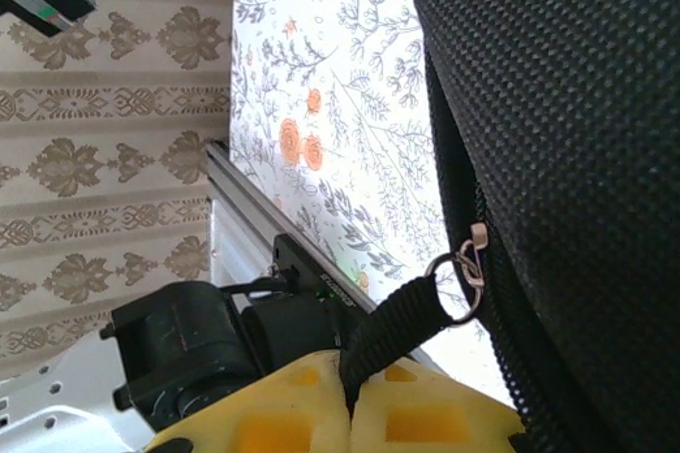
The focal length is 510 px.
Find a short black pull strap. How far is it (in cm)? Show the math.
Pixel: (412, 315)
Edge pixels: (341, 378), (438, 295)
Apparent span = sqrt((438 - 341)^2 + (378 - 295)^2) = 128 px
Physical span: about 2.0 cm
Distance from the camera = focal length * physical span / apparent span = 510 * 2.0 / 128 = 8.0 cm
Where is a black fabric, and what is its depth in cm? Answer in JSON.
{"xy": [586, 1], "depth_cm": 6.4}
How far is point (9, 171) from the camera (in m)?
0.52
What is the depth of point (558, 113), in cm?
6.3
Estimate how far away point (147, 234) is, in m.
0.63
